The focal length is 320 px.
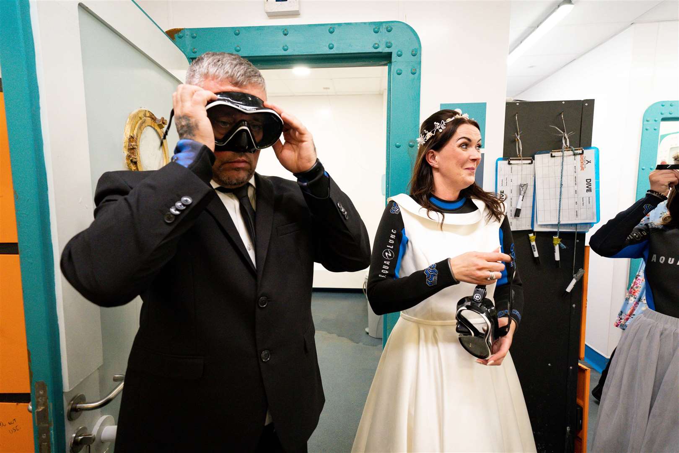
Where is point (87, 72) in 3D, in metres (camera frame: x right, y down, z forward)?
(-0.82, -0.50, 1.03)

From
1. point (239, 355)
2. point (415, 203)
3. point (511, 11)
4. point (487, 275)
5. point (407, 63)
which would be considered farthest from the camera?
point (511, 11)

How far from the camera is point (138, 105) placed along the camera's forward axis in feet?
4.34

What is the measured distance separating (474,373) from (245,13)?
2.14 m

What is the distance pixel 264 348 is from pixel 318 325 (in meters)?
3.38

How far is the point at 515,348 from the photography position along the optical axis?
6.33 feet

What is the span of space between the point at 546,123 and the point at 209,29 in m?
2.02

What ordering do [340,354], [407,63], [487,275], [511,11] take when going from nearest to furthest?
[487,275] → [407,63] → [511,11] → [340,354]

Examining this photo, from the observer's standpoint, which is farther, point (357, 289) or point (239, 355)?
point (357, 289)

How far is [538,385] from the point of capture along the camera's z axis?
1.91 m

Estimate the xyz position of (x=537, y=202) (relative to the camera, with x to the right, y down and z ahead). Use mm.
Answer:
(1151, -140, 1843)

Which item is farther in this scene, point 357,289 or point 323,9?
point 357,289

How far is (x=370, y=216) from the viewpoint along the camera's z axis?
515 cm

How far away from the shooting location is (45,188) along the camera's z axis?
2.77 feet

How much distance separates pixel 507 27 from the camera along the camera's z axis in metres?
1.76

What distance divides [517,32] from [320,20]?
2213mm

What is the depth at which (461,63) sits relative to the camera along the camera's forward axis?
1771 mm

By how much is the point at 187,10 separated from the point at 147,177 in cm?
167

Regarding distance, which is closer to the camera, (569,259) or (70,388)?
(70,388)

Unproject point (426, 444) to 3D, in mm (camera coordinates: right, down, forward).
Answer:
(303, 756, 1097)

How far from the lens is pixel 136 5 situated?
4.16ft

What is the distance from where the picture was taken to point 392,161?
1.81 meters

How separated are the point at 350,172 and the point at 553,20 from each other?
3.09 meters
